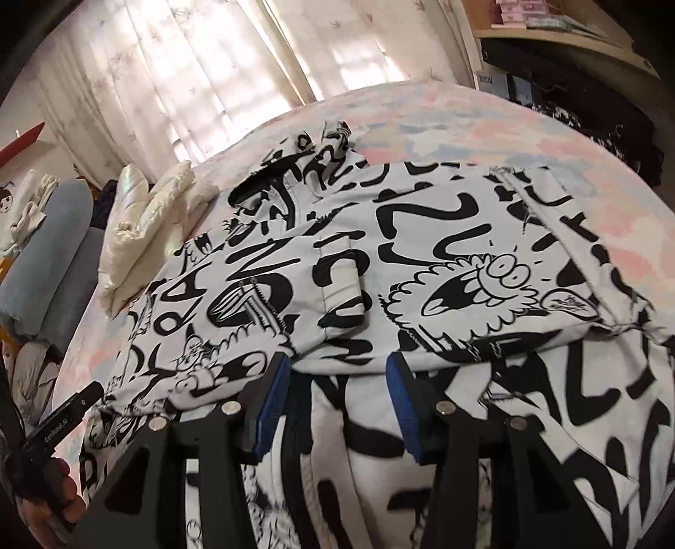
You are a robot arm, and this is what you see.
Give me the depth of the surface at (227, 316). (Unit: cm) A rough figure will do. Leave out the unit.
25
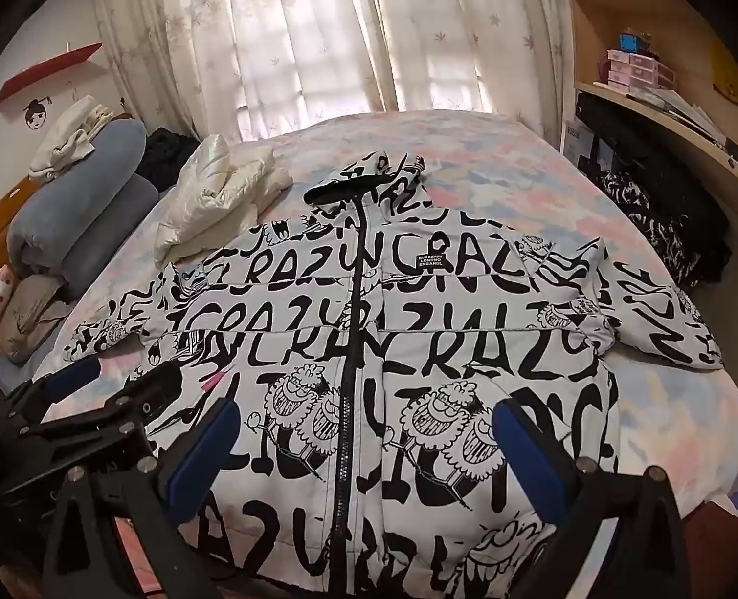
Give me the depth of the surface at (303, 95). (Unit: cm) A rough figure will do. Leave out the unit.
122
